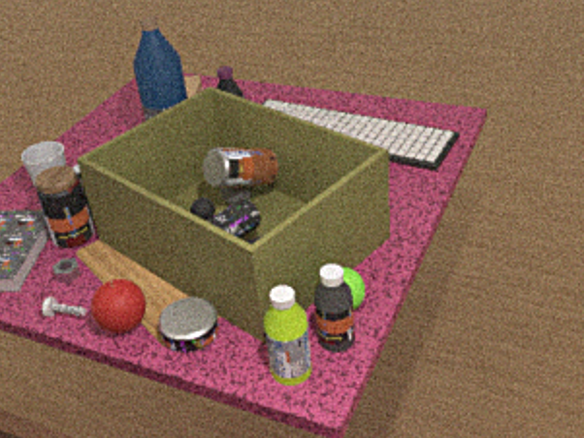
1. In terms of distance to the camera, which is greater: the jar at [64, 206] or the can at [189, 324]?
the jar
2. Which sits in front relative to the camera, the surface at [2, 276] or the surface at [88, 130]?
the surface at [2, 276]
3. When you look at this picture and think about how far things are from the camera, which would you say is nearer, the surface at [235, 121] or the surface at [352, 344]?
the surface at [352, 344]
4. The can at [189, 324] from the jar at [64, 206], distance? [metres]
~0.33 meters
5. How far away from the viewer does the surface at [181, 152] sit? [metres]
~1.35 meters
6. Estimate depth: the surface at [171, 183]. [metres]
~1.36 meters
